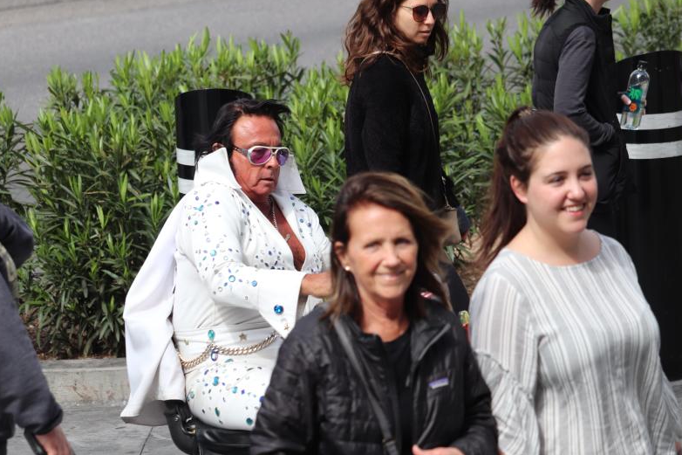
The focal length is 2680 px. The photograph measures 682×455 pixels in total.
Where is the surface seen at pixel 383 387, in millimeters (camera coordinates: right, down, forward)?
(100, 376, 6317)

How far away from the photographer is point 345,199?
22.0 ft

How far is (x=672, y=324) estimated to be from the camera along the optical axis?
1324 cm

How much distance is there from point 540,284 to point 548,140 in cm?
41

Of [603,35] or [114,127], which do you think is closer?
[603,35]

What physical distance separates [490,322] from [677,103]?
6.42 m

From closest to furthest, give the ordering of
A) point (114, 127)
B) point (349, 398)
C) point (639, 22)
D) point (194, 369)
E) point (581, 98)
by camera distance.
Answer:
1. point (349, 398)
2. point (194, 369)
3. point (581, 98)
4. point (114, 127)
5. point (639, 22)

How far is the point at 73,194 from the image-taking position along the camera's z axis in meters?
13.8

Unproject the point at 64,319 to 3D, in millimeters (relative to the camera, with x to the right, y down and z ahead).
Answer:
(-1451, 481, 14063)

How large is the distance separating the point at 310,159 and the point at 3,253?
724cm

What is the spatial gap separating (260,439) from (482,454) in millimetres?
559

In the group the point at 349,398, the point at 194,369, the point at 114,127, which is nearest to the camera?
the point at 349,398

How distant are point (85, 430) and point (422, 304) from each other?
645 centimetres

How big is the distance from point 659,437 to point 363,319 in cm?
93

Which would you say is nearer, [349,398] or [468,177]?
[349,398]

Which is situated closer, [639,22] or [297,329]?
[297,329]

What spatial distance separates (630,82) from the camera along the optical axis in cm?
1277

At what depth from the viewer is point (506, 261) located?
22.6 feet

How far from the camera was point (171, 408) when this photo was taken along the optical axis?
9.14 metres

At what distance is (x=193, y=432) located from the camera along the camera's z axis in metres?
9.03

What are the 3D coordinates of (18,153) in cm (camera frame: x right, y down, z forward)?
(-177, -41, 1466)

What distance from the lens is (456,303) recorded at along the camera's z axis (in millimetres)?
10653

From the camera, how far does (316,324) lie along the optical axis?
6.46 meters
